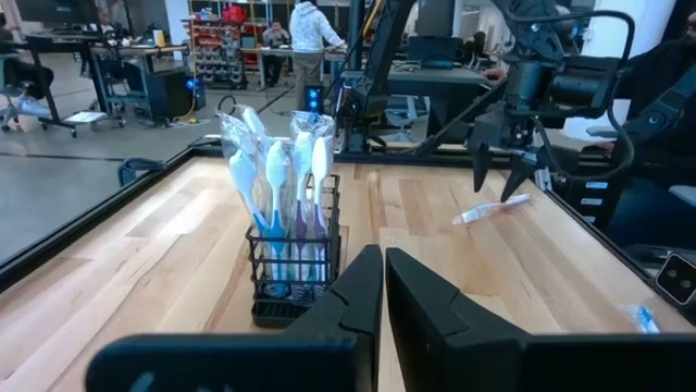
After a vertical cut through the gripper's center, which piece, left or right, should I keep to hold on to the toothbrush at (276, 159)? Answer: left
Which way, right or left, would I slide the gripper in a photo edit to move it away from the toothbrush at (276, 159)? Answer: right
